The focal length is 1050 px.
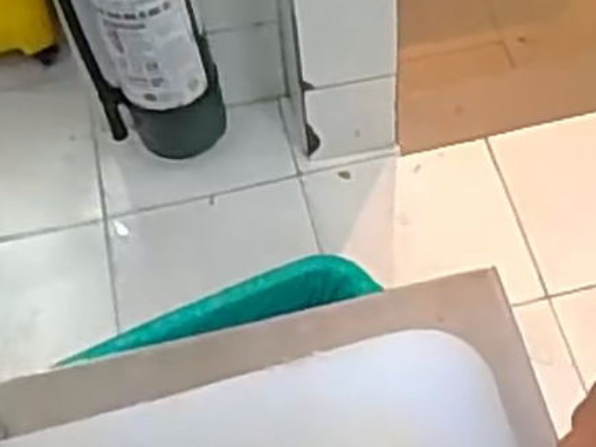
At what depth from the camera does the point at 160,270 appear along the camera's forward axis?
1.574 metres

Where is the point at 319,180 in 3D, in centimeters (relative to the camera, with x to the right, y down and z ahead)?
(3.4, -6.6, 160.7)

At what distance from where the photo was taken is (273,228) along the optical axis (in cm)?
159.9

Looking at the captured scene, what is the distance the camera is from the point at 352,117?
5.252ft

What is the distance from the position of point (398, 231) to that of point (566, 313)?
0.890 ft

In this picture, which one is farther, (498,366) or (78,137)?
(78,137)

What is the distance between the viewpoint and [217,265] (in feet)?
5.195

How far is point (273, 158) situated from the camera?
1.602m

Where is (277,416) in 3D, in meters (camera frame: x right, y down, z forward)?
(-0.009, 0.093, 0.523)

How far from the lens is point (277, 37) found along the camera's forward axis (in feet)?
5.114

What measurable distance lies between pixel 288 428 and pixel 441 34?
4.664ft

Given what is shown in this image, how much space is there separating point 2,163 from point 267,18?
0.480 metres

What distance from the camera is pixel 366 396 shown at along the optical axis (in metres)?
0.522

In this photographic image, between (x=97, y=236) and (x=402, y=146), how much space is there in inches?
18.49

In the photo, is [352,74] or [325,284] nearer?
[325,284]

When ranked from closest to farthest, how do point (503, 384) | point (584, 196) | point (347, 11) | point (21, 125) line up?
1. point (503, 384)
2. point (347, 11)
3. point (584, 196)
4. point (21, 125)

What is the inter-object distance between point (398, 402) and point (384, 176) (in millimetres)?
1103

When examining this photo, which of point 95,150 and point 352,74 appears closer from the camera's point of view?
point 352,74

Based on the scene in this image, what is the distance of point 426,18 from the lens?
6.119 ft

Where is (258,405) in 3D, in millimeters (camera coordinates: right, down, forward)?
(-19, 88, 525)

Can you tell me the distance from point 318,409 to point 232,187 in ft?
3.569

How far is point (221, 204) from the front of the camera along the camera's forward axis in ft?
5.236

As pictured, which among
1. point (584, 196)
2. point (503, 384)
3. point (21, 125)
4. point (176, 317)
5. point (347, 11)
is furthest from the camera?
point (21, 125)
